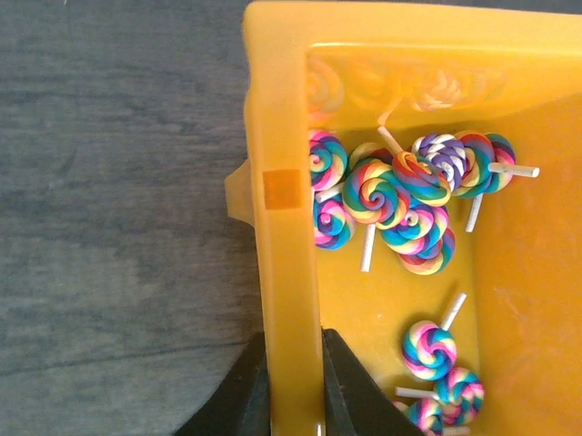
Range to the yellow bin at x=443, y=68?
a) 4.2 cm
b) 9.2 cm
b
how much left or right till im lined up with the yellow bin at x=443, y=68
a) 3.8 cm to the right
b) 3.8 cm to the left
a
